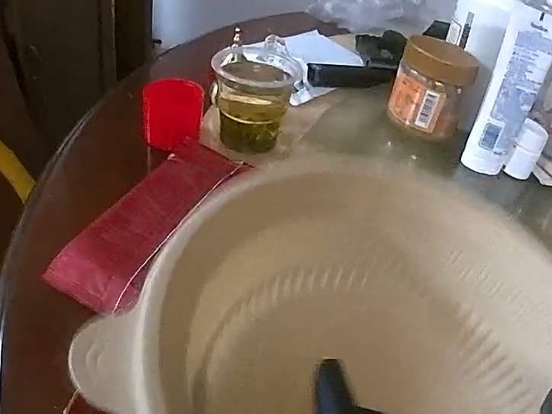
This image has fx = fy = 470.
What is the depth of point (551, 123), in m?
0.479
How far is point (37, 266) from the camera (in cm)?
28.9
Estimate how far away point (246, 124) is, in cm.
38.3
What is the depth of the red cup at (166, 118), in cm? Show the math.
Actual size: about 5.1 cm
Edges: (142, 118), (202, 118)
Size in pixels = 202 - 142 = 60 px
Depth = focal length * actual size / size in pixels = 470 * 5.1 / 60 = 40.0 cm
